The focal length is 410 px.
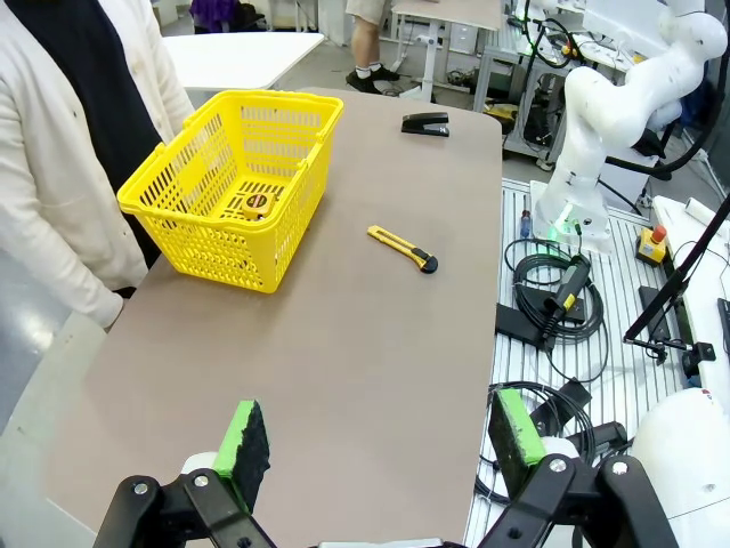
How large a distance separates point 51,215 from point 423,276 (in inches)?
25.40

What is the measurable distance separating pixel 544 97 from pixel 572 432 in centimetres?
266.7

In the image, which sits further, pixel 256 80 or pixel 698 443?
pixel 256 80

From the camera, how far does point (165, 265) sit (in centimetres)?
68.1

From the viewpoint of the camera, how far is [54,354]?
1.48 meters

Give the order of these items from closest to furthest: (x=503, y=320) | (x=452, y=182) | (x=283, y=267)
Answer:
(x=283, y=267)
(x=503, y=320)
(x=452, y=182)

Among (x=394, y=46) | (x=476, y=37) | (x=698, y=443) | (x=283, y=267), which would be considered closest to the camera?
(x=698, y=443)

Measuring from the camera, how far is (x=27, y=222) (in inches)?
18.74

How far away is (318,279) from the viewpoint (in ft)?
2.22

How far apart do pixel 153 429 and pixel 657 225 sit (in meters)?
1.30

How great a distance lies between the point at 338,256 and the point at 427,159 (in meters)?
0.35

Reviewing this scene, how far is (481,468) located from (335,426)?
27.8cm

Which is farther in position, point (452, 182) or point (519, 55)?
point (519, 55)

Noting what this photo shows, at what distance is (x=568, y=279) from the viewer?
0.82 metres

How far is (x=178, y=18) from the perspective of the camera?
13.152 ft

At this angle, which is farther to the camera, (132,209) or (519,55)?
(519,55)

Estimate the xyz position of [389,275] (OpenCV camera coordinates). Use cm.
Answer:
(4.5, -0.4, 68.6)

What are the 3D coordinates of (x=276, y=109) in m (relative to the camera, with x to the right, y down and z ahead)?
(-0.160, -0.313, 0.714)

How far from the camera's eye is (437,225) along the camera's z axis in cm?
76.7

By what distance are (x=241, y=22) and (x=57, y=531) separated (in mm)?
4229

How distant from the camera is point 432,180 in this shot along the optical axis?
33.55 inches

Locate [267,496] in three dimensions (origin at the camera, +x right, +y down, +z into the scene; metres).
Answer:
(-0.119, 0.272, 0.457)

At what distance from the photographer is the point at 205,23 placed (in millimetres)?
3355
